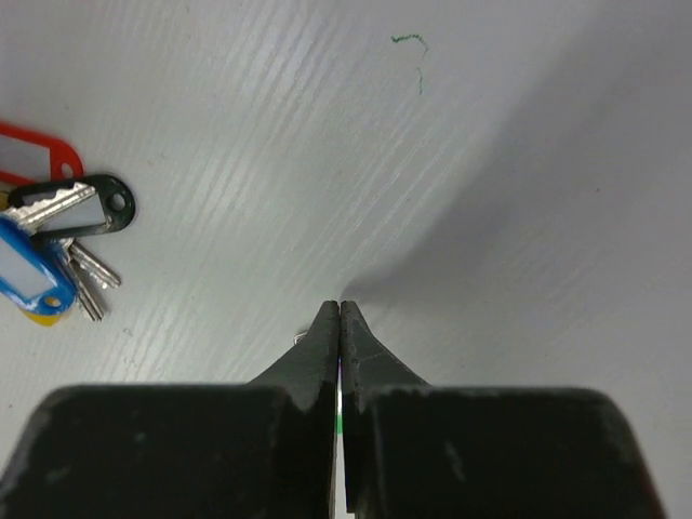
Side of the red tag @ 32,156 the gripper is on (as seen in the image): right
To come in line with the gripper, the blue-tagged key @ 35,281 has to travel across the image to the right.
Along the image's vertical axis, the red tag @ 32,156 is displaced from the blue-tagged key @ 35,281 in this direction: up.
